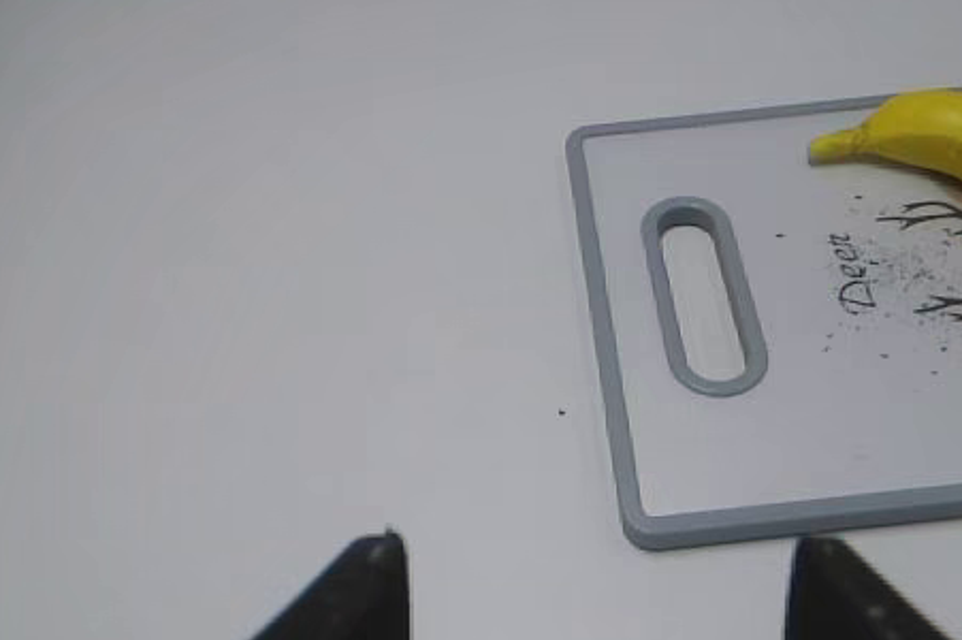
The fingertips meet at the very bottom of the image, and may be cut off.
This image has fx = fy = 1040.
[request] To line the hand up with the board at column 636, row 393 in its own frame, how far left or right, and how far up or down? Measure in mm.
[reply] Move the gripper 19 millimeters to the right and 94 millimeters down.
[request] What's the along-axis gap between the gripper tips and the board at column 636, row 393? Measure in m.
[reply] About 0.280 meters, forward only.
